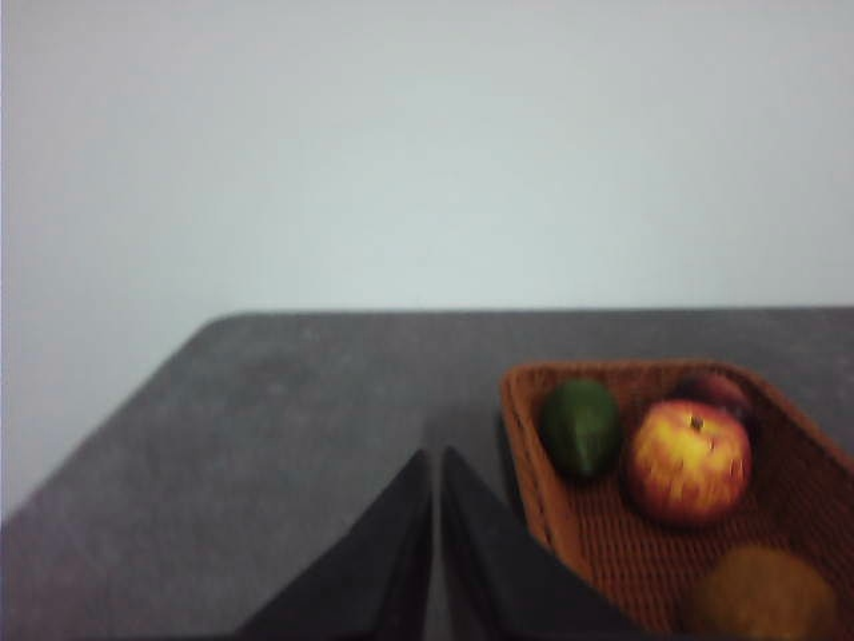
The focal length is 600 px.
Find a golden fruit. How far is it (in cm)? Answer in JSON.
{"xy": [759, 594], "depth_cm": 26.8}
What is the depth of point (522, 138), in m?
0.684
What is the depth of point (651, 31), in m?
0.646
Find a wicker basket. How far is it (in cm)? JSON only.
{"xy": [802, 480], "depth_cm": 37.4}
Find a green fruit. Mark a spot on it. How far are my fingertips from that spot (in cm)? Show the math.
Where the fingertips would meet: pixel (441, 466), depth ≈ 12.3 cm
Green fruit: pixel (581, 426), depth ≈ 39.9 cm
Forward = object depth − fingertip depth = 39.9 − 12.3 = 27.6 cm
Right of the fingertips ≈ 9.4 cm
Down from the fingertips ≈ 4.0 cm
Total distance = √(forward² + right² + down²) = √(27.6² + 9.4² + 4.0²) = 29.4 cm
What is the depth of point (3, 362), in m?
0.765
